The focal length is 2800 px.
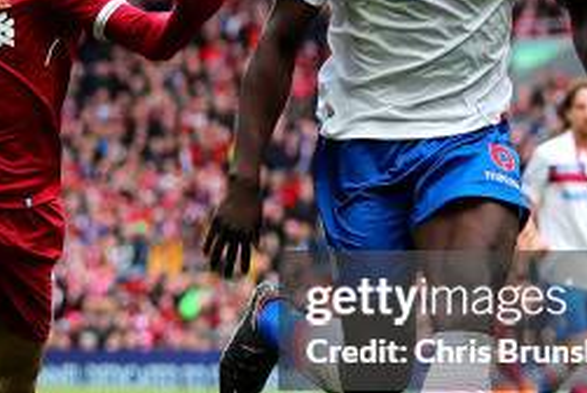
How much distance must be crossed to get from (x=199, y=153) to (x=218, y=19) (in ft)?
14.0

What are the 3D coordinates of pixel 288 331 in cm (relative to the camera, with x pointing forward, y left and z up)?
(1046, 2, -50)

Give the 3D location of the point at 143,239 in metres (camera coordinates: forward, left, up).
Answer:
(38.67, 2.07, -0.60)

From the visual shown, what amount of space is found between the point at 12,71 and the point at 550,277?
1001 cm

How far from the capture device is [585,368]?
2021 cm

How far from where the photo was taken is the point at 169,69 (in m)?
43.2

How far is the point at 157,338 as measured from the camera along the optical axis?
3711 centimetres

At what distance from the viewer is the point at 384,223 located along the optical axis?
10.1 metres

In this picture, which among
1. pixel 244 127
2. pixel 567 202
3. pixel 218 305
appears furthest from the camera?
pixel 218 305

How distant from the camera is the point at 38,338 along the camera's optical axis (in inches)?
456

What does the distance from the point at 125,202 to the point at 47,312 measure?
93.3ft

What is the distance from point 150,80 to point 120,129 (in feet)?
3.98

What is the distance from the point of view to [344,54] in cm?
1010

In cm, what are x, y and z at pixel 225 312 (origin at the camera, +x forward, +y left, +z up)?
(3621, 88, -150)

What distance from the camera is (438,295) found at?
972cm

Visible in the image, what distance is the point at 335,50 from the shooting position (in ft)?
33.4

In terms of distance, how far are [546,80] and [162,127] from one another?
7055mm

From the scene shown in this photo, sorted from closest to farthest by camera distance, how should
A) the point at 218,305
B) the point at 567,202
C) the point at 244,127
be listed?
1. the point at 244,127
2. the point at 567,202
3. the point at 218,305

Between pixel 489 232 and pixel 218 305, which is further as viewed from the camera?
pixel 218 305

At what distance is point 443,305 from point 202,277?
2731cm

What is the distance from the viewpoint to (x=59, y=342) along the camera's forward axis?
38.6 meters

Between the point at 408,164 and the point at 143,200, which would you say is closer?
the point at 408,164

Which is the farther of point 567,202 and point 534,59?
point 534,59
